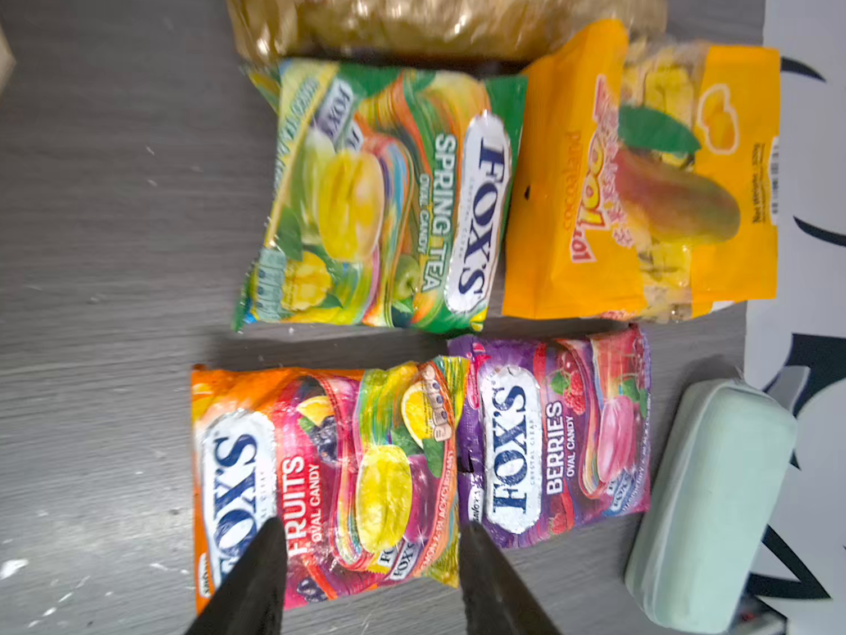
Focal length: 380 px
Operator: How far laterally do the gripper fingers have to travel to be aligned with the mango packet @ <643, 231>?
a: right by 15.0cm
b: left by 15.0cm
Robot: a
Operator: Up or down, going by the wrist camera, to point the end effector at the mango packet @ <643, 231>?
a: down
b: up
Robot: b
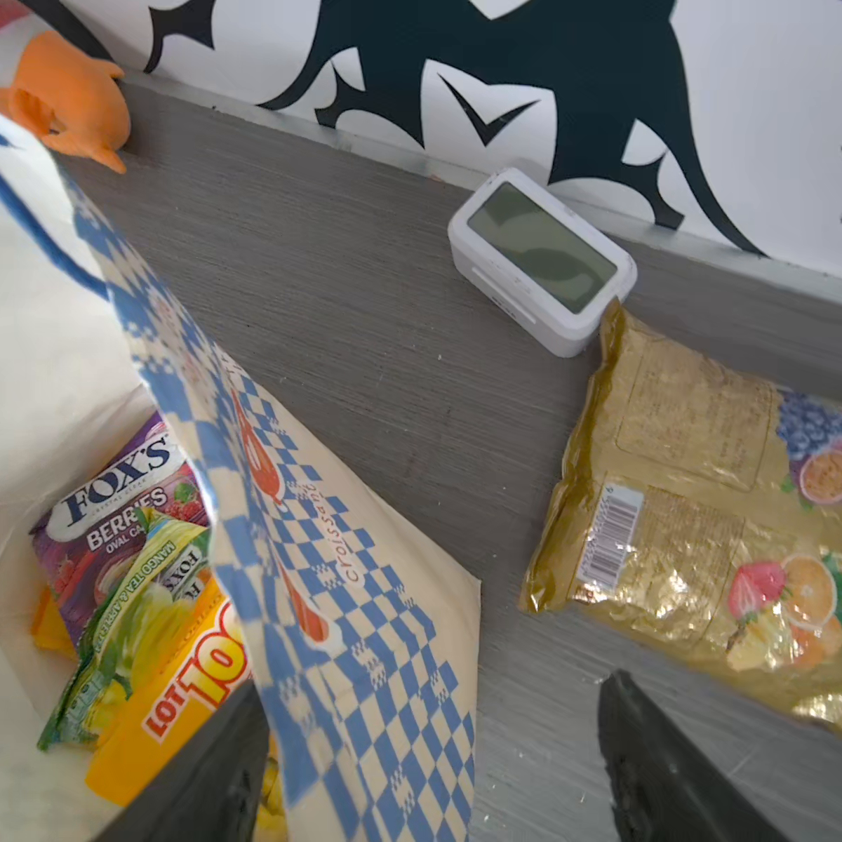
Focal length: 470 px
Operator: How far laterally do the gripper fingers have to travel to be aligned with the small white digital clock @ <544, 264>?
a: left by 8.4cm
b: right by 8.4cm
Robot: b
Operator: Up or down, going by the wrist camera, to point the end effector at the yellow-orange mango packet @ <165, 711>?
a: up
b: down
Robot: b
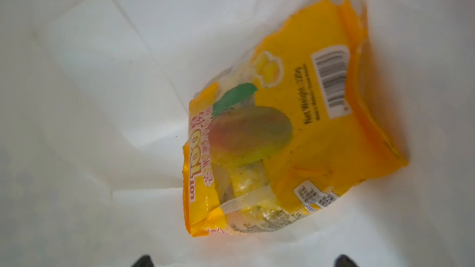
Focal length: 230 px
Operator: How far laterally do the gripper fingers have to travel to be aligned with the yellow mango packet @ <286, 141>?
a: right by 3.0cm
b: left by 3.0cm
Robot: a
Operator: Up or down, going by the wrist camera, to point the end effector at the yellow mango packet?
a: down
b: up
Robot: b
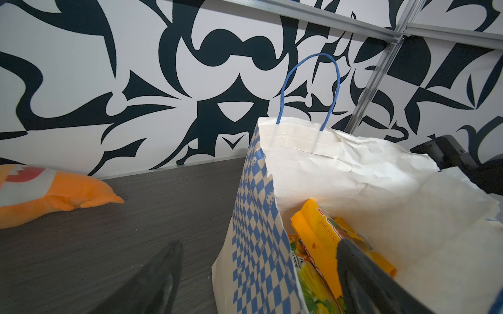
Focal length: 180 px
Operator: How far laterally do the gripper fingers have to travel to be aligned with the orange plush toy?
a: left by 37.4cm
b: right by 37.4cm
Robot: a
